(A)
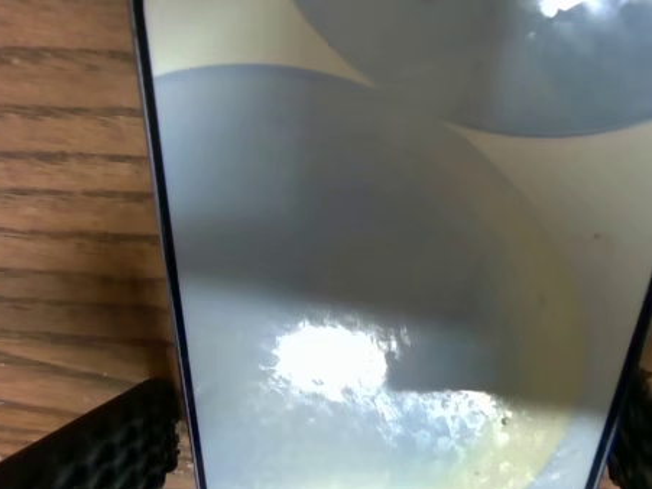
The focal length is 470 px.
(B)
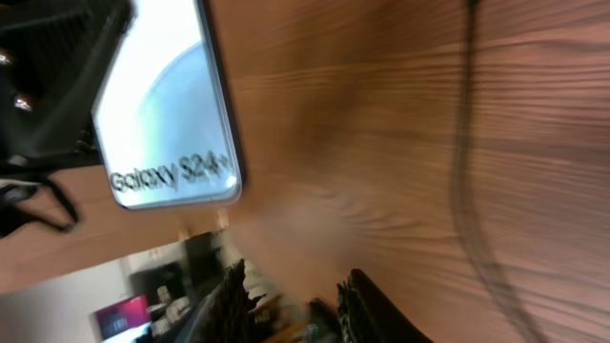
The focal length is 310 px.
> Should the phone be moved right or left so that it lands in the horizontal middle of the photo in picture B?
right
